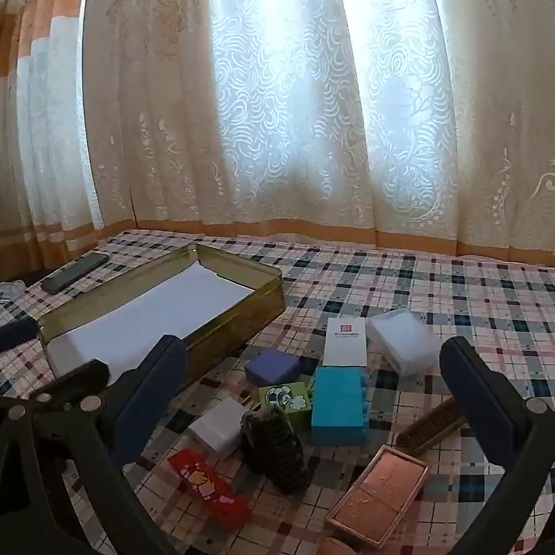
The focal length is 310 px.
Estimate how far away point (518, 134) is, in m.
0.375
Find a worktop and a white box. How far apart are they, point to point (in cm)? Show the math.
Worktop: pixel (534, 330), depth ≈ 30.1 cm
White box: pixel (345, 341), depth ≈ 28.9 cm
Gap across the image ≈ 24.6 cm
Depth gap = 30.1 - 28.9 = 1.2 cm
Total distance = sqrt(gap across the image^2 + depth gap^2) = sqrt(24.6^2 + 1.2^2) = 24.6 cm
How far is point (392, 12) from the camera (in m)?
0.352
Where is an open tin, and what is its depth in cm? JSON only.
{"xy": [231, 314], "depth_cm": 30.0}
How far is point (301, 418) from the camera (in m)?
0.213
